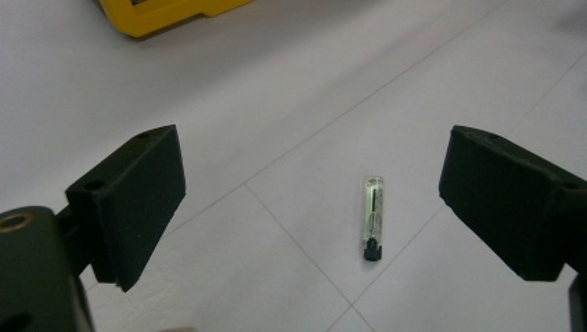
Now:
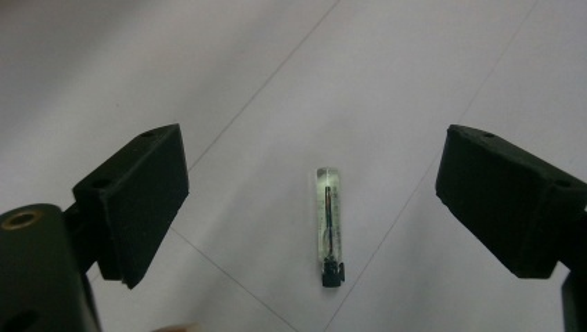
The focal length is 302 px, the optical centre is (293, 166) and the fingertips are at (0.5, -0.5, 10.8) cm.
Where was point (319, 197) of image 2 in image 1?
[368, 196]
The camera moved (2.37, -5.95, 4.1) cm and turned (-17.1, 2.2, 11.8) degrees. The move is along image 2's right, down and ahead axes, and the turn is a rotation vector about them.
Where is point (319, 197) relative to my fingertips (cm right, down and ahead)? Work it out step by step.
Match in image 1: (368, 196)
Lens distortion: small
With the camera's turn undone = (368, 196) rotated by (17.1, -2.2, -11.8) degrees = (353, 91)
Parallax in y = 91 - 197 = -106 px
Pixels from centre = 91 - 166 = -75 px
Depth = (focal length * move down - pixels from centre * move ahead) / parallax = (302 * (-5.95) - (-75) * 4.1) / (-106) = (-1796.9 - (-307.5)) / (-106) = -1489.4 / (-106) = 14.1 cm
Right of the camera = (x - centre x) * depth / focal length = (319 - 293) * 14.1 / 302 = 1.2 cm
Down from the camera = (y - centre y) * depth / focal length = (197 - 166) * 14.1 / 302 = 1.4 cm
From the fingertips = (right, down, depth) - fingertips = (1.2, 1.4, 14.1) - (0.5, -0.5, 10.8) = (0.7, 1.9, 3.3) cm
Would closing now pinch that exact spot? no
